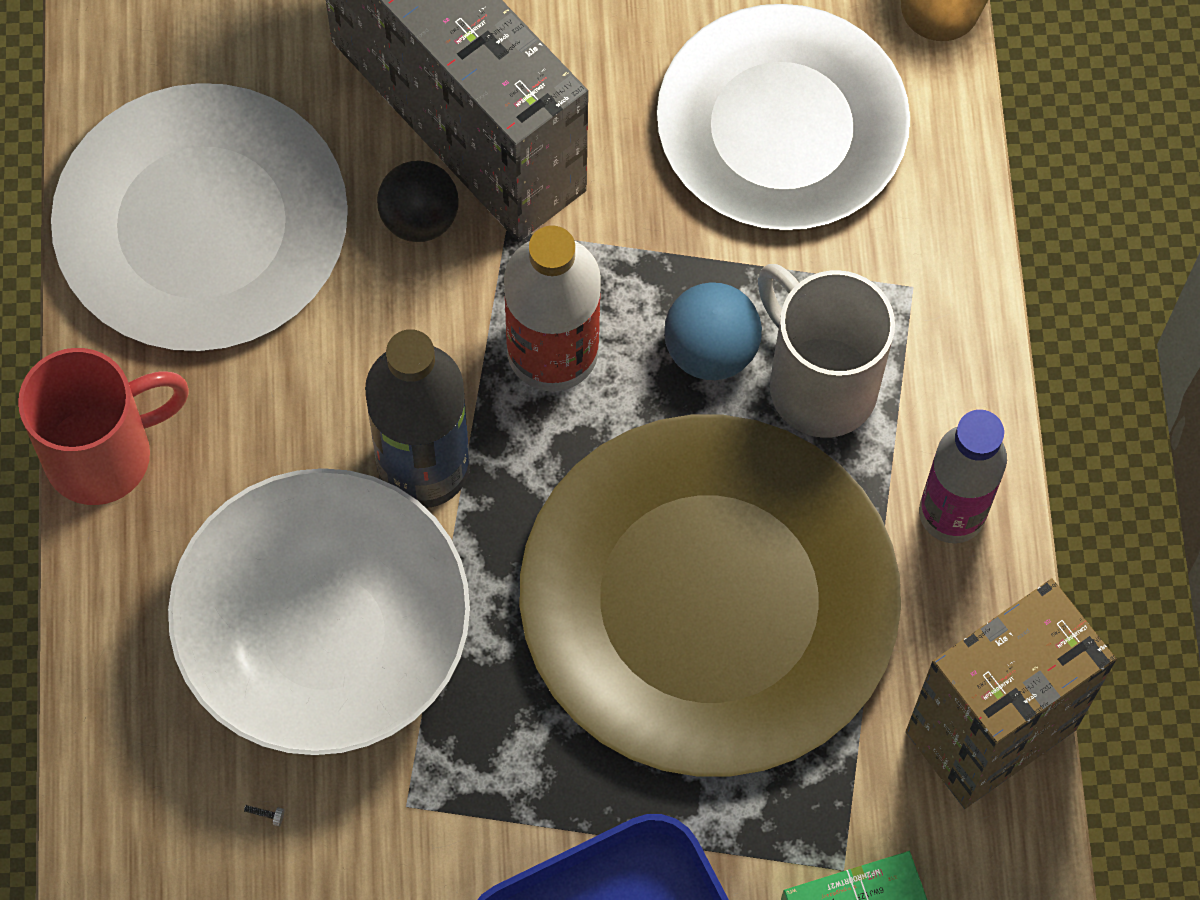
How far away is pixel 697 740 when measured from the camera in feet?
6.585

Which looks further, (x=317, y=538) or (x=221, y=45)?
(x=221, y=45)

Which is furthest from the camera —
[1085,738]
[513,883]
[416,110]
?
[1085,738]

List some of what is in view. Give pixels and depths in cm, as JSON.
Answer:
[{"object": "box", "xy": [1008, 693], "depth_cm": 186.8}, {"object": "plate", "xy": [783, 116], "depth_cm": 218.4}]

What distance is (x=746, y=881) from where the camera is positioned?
1987 millimetres

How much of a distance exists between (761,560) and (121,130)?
54.8 cm

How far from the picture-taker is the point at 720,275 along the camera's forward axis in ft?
7.026

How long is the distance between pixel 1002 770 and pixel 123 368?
0.660m

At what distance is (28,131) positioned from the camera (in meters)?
3.093

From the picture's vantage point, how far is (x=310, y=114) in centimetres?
218.4

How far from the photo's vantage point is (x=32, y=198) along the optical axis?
306.6 centimetres

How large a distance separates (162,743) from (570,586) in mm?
289

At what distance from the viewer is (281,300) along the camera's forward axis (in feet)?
6.947

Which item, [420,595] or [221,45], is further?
[221,45]

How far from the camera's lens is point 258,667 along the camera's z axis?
2029 mm

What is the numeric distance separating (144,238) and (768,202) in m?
0.438

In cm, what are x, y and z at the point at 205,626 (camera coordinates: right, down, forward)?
(-26.1, 11.7, 202.2)

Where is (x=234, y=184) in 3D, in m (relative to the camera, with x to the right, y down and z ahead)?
(-0.258, -0.187, 2.159)
